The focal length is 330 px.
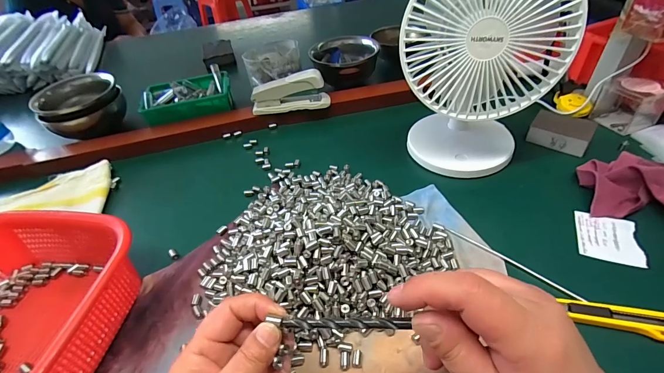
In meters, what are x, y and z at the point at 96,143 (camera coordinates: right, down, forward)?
(-0.403, -0.074, 0.563)

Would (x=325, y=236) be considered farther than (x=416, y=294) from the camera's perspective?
Yes

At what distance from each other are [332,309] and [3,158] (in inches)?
26.71

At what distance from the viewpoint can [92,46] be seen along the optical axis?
0.885m

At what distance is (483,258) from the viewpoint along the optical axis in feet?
1.074

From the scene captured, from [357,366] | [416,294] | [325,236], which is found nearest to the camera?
[416,294]

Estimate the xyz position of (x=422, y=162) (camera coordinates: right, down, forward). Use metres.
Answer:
(0.119, -0.032, 0.432)

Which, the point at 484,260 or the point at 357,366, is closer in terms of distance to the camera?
the point at 357,366

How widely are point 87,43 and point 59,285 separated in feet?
2.659

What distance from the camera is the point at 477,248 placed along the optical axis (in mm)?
336

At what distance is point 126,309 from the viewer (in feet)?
1.031

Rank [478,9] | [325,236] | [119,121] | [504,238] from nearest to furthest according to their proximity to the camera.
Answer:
[325,236] → [478,9] → [504,238] → [119,121]

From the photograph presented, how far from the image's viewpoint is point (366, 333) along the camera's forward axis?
28.4 cm

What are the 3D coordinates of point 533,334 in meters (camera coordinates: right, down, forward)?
(0.090, 0.066, 0.146)

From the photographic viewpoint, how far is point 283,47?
607mm

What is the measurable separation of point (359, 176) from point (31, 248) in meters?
0.383

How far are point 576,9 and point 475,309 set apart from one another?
1.026 ft

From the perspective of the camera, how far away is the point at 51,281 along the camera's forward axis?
1.159 feet

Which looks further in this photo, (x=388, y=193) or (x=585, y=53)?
(x=585, y=53)

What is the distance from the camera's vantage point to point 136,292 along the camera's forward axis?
33.3 centimetres

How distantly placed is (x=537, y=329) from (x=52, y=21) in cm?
129.4

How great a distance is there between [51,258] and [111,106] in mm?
302

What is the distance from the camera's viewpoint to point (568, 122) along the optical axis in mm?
442
